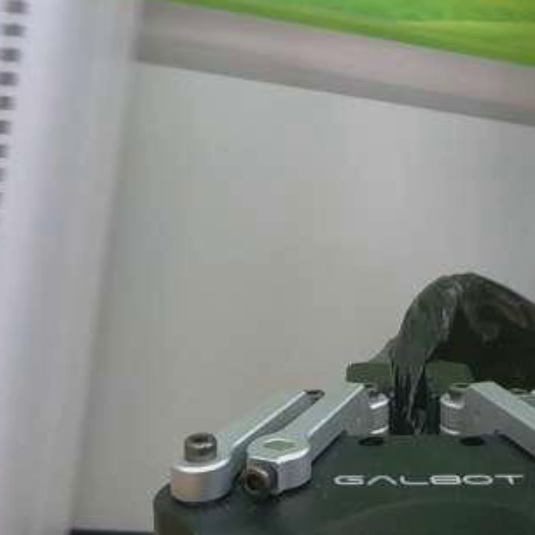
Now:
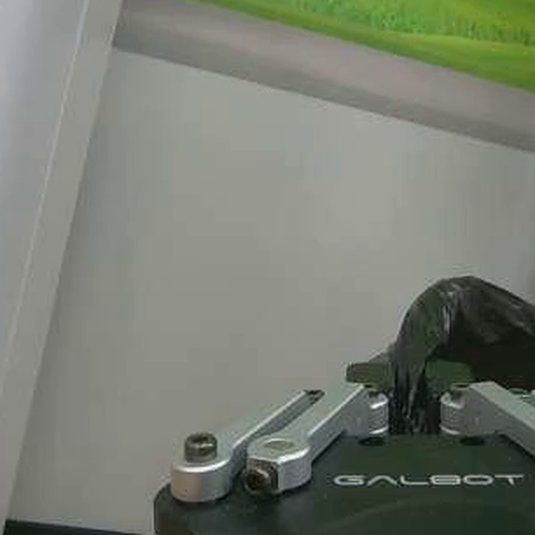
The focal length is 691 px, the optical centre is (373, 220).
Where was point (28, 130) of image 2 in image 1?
[67, 137]
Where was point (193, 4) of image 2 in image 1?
[204, 11]
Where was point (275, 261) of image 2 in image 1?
[305, 256]
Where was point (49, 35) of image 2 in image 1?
[79, 45]
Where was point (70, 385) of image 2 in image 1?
[116, 393]
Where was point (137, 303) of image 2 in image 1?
[174, 308]
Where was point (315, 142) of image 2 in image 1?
[334, 136]
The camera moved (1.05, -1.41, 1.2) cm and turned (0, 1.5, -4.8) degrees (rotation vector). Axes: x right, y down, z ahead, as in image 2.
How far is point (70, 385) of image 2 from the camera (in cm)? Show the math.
In image 1: (116, 393)
Lens distortion: small
Corrected for the turn = (116, 393) rotated by (0, -1.5, 4.8) degrees = (81, 372)
Shift in y = 372 - 385 = -13 px
Pixels from centre = 372 - 220 = 152 px
Depth = (focal length * move down - pixels from centre * move ahead) / shift = (691 * (-1.41) - 152 * 1.2) / (-13) = (-974.31 - 182.4) / (-13) = -1156.71 / (-13) = 89.0 cm
